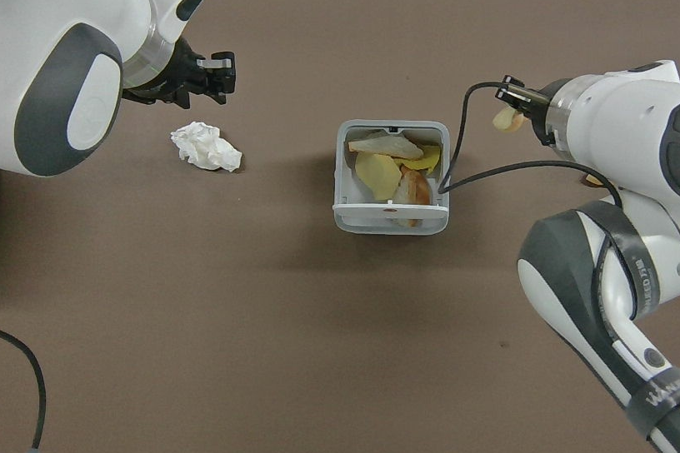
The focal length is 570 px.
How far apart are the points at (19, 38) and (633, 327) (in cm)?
45.8
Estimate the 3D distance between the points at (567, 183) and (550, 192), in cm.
3.0
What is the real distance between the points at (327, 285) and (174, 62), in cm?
42.8
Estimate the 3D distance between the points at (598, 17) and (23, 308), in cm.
99.2
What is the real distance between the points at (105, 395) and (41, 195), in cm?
31.7
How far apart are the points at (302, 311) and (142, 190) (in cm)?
30.5
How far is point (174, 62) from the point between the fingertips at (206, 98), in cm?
16.8
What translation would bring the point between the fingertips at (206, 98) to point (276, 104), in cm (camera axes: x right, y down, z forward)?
4.3, -2.0, 19.2
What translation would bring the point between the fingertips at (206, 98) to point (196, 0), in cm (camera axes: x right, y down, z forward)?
5.8, -5.9, -19.2
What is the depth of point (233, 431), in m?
0.825
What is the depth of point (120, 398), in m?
0.822
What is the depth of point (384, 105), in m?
0.897
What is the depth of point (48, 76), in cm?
37.8
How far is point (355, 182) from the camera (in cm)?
87.7
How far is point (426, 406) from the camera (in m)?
0.839
